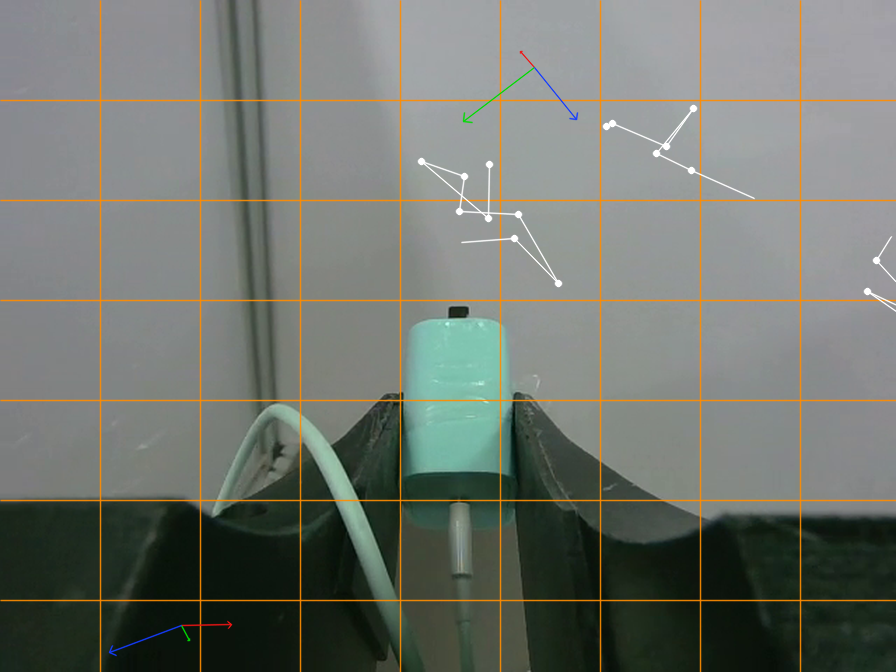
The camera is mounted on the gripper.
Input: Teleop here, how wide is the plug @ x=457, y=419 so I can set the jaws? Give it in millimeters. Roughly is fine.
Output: 25
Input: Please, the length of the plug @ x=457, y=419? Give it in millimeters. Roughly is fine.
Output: 44
